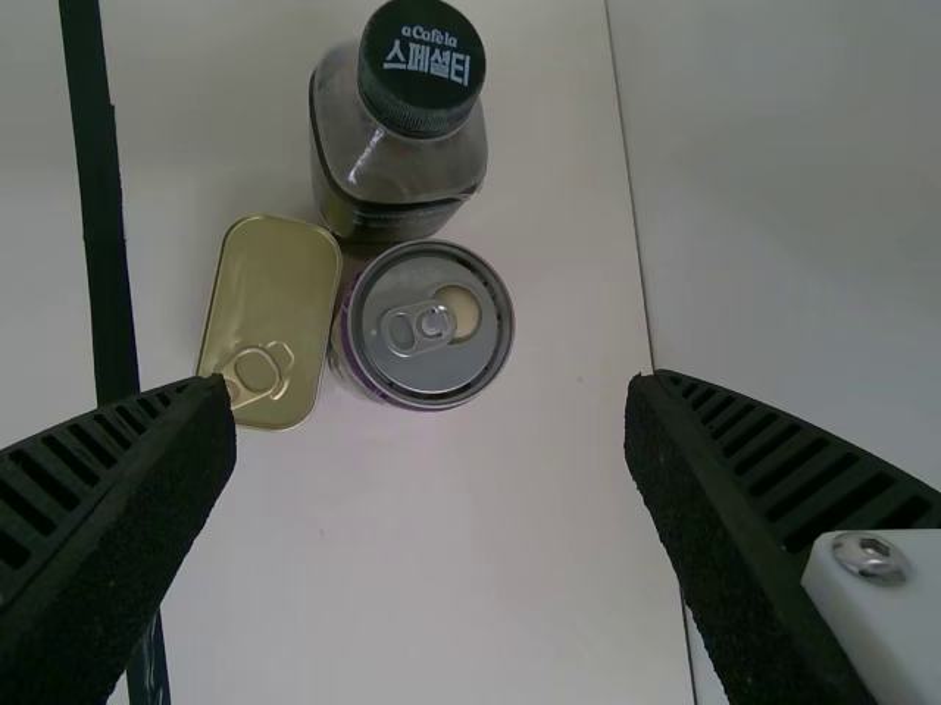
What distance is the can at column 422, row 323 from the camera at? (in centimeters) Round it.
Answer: 18 centimeters
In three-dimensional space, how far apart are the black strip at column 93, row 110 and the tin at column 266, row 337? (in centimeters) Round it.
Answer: 16 centimeters
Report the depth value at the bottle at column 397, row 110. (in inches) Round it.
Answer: 7 inches
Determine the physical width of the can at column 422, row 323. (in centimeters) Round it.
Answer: 6 centimeters
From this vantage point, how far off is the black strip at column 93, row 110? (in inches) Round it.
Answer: 12 inches
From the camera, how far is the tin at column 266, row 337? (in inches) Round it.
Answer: 11 inches
